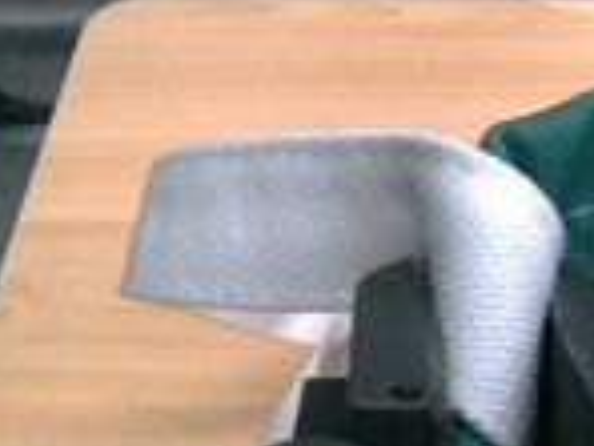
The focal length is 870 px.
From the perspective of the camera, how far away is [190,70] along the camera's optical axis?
355mm

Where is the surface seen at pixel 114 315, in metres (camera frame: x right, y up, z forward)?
(-0.055, -0.029, 0.272)

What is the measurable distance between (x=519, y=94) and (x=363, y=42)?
6.9 centimetres

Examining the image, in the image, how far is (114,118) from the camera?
1.103 ft

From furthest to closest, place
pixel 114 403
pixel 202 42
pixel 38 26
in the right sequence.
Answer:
pixel 38 26
pixel 202 42
pixel 114 403

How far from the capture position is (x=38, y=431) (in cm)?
24.4

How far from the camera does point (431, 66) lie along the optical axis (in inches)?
13.77

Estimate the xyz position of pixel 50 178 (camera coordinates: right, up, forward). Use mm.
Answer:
(-84, 15, 315)

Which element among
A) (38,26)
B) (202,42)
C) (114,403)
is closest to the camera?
(114,403)

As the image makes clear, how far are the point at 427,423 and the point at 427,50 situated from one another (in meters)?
0.298

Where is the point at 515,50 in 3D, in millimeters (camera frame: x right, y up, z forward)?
(90, 70, 354)

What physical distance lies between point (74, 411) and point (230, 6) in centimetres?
20.2

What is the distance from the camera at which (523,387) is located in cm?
8.9

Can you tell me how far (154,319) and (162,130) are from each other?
8.8cm

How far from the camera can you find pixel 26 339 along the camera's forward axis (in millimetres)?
267

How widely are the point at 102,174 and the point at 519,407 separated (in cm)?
24.7

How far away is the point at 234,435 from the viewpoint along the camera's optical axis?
9.43 inches

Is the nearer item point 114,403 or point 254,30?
point 114,403

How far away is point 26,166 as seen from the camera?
4.041 ft

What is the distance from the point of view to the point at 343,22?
0.373 m

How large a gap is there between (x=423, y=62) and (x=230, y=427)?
0.177 m

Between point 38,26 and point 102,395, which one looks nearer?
point 102,395
